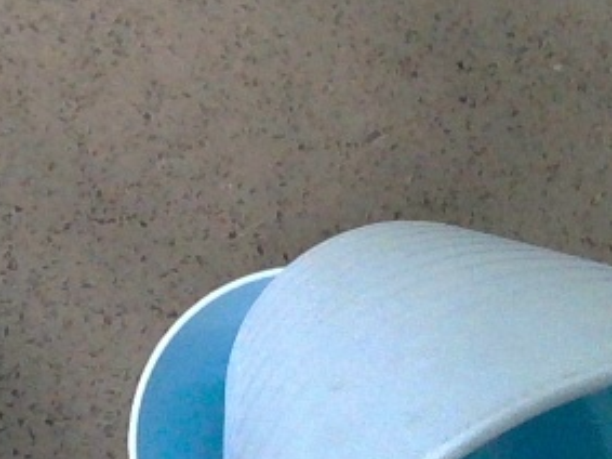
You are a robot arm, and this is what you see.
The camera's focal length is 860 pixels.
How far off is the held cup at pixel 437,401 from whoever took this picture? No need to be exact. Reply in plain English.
The camera is separated from the held cup at pixel 437,401 by 7 cm.
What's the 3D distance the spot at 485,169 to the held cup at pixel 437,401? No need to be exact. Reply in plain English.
distance from the spot at 485,169 to the held cup at pixel 437,401 is roughly 22 cm
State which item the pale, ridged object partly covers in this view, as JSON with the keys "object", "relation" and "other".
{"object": "pale ridged object", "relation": "in front of", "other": "blue item with a white rim"}
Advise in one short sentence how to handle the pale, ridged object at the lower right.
Grip it gently by its wall and keep it steady so it doesn't knock the item behind it.
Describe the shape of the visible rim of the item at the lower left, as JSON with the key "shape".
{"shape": "curved arc"}
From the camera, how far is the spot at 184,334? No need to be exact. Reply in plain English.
Looking through the camera, the spot at 184,334 is about 18 cm away.
